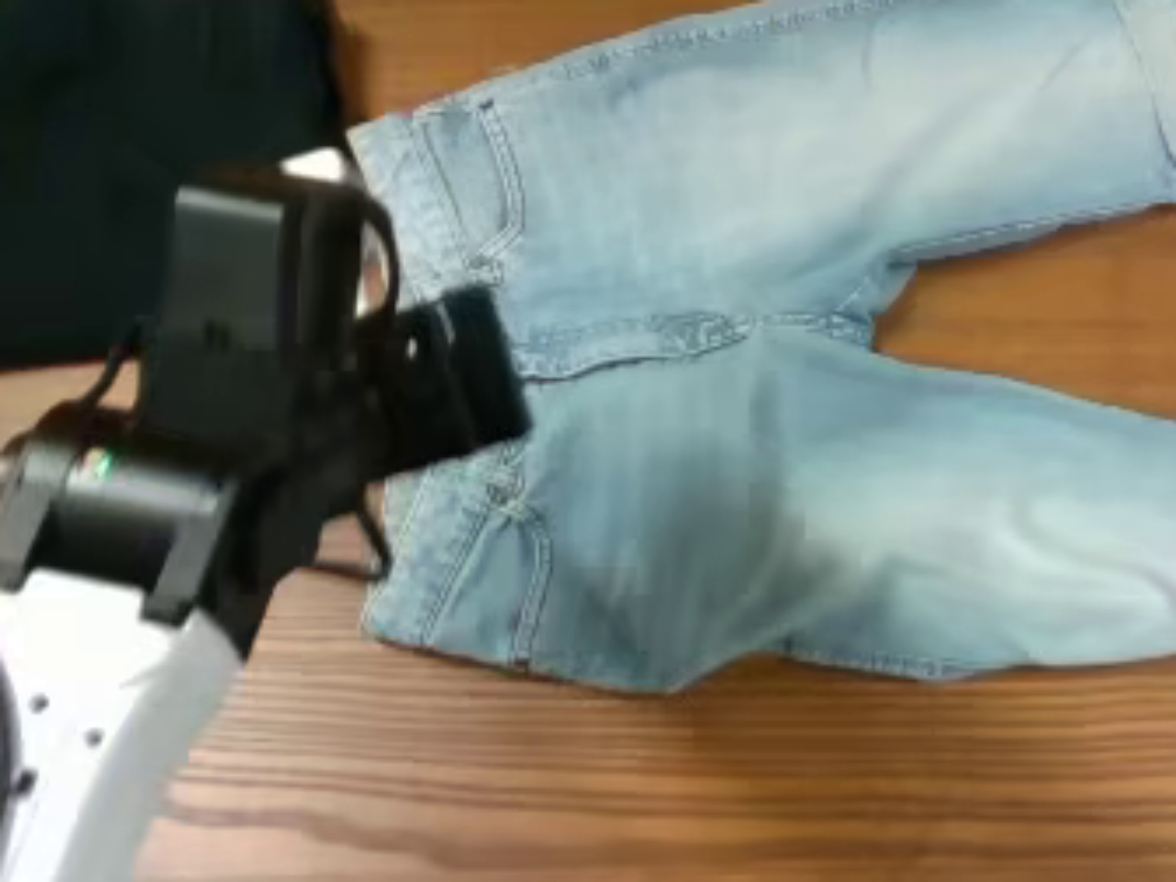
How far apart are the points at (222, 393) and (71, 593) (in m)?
0.093
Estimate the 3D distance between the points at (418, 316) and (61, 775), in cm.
25.6
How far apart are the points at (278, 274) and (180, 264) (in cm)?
3.2
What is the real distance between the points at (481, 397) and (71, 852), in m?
0.281
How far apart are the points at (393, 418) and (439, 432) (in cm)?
2.2
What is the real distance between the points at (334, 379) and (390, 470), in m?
0.069
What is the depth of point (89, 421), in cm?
48.1
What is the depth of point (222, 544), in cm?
46.8
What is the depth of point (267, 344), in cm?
51.7
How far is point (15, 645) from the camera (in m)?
0.449
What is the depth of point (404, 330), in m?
0.639
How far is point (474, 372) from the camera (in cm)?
66.2
